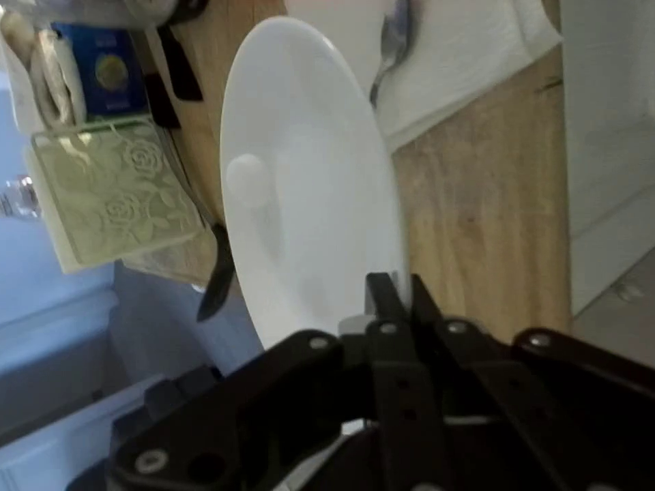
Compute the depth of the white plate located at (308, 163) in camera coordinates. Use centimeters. 20.6 centimeters
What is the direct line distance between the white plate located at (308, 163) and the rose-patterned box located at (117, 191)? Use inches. 17.4 inches
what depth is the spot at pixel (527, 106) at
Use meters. 0.298 meters
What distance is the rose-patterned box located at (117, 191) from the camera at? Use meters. 0.577 meters
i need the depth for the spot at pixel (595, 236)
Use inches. 15.8 inches
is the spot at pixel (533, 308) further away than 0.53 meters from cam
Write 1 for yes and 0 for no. 0
